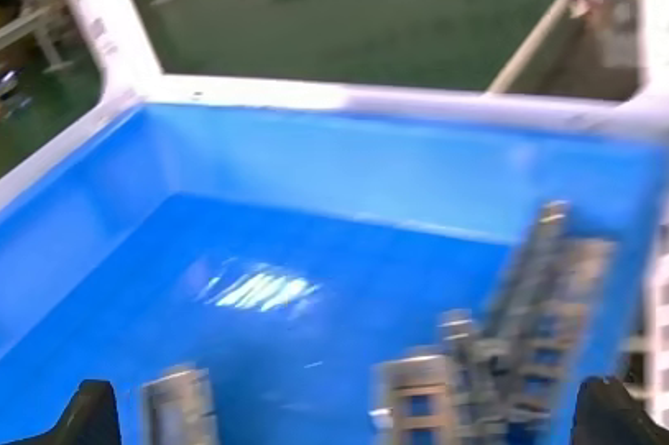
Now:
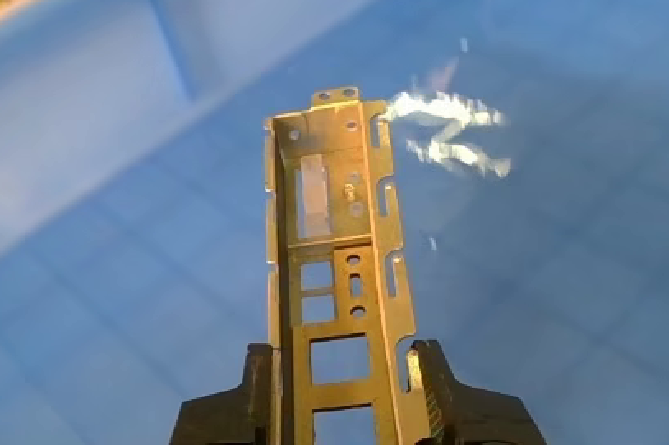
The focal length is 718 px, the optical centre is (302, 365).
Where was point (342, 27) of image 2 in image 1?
[90, 280]
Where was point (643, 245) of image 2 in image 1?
[279, 388]
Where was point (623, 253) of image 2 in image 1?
[268, 396]
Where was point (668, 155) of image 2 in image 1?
[292, 330]
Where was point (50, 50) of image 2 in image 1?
out of view
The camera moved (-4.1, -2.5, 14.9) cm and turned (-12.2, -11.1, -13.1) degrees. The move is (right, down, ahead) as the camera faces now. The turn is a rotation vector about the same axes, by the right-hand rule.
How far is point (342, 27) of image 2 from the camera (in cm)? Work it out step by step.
Same point in image 1: (90, 280)
Lens distortion: small
Corrected for the turn = (90, 280) rotated by (12.2, 11.1, 13.1) degrees = (269, 93)
Parallax in x = 269 − 342 = -73 px
Pixels from centre = 269 − 302 = -33 px
Depth = (focal length × move right − pixels from centre × move ahead) ÷ parallax = (718 × (-4.1) − (-33) × 14.9) ÷ (-73) = (-2943.8 − (-491.7)) ÷ (-73) = -2452.1 ÷ (-73) = 33.6 cm
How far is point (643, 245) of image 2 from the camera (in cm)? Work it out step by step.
Same point in image 1: (279, 388)
Lens distortion: small
Corrected for the turn = (279, 388) rotated by (12.2, 11.1, 13.1) degrees = (432, 244)
Parallax in x = 432 − 643 = -211 px
Pixels from centre = 432 − 302 = 130 px
Depth = (focal length × move right − pixels from centre × move ahead) ÷ parallax = (718 × (-4.1) − 130 × 14.9) ÷ (-211) = (-2943.8 − 1937) ÷ (-211) = -4880.8 ÷ (-211) = 23.1 cm
